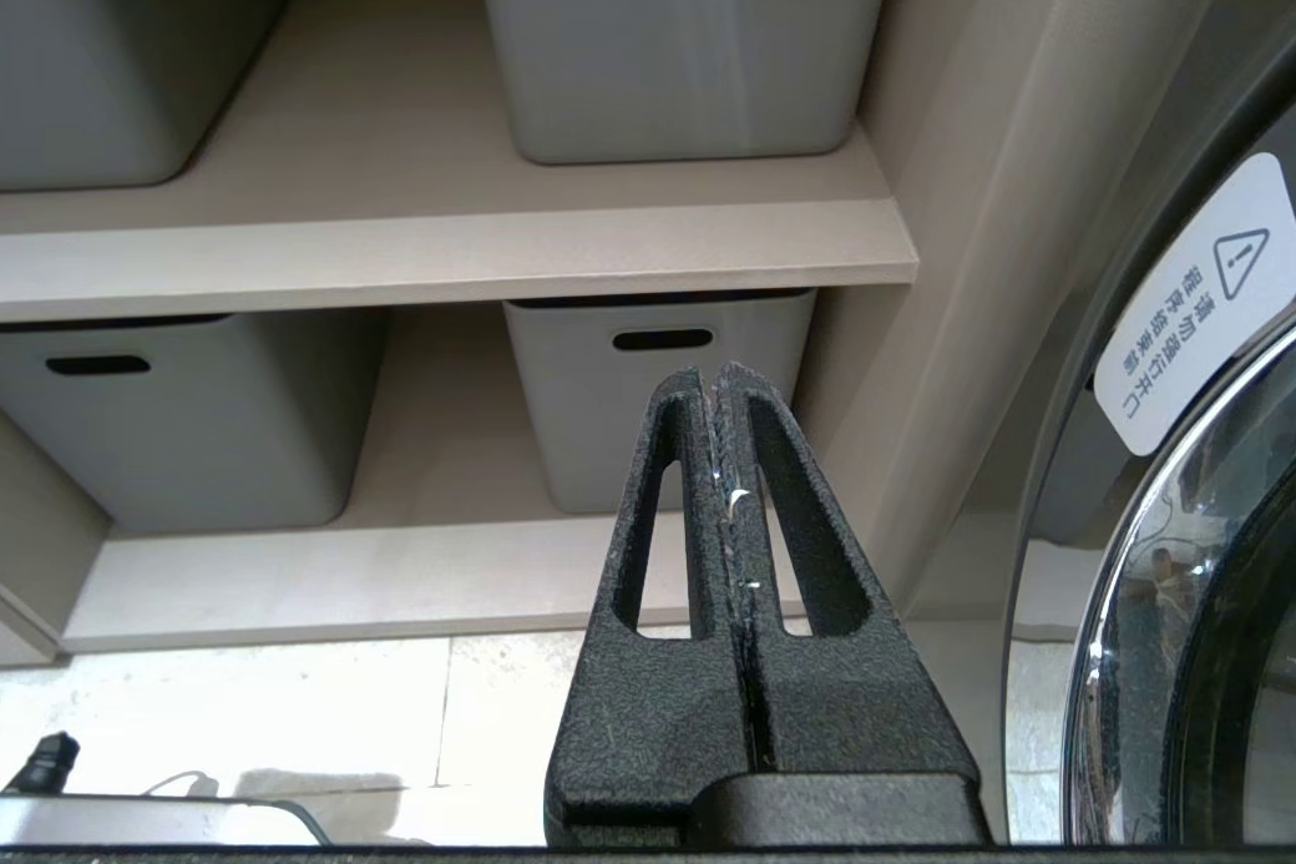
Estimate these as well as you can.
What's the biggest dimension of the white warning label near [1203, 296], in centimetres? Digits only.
8.4
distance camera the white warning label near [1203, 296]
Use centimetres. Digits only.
21.9
